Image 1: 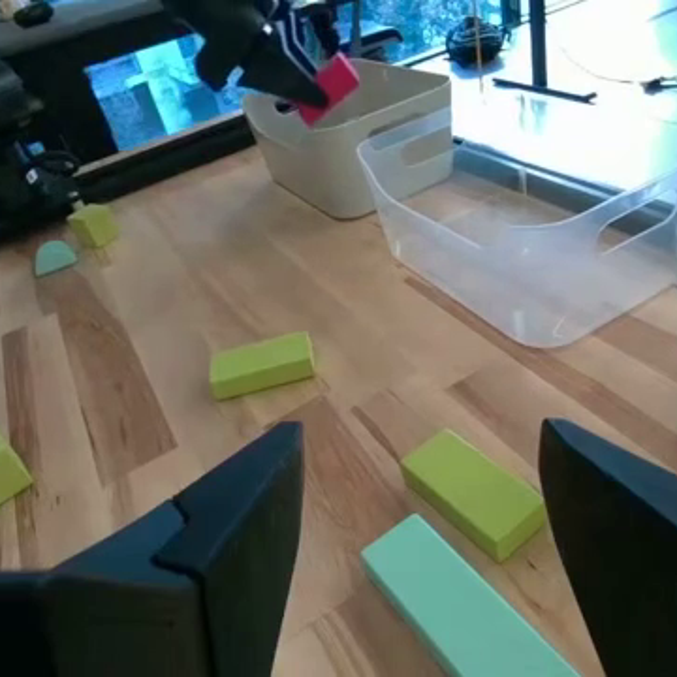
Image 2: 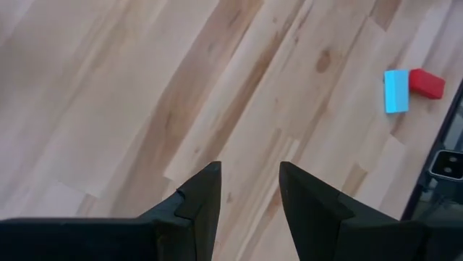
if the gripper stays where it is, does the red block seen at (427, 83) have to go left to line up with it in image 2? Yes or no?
Yes.
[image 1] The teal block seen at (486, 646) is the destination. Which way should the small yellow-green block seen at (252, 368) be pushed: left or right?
Right.
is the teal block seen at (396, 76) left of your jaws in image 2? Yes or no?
No.
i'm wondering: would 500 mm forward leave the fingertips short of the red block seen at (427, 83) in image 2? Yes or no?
No.
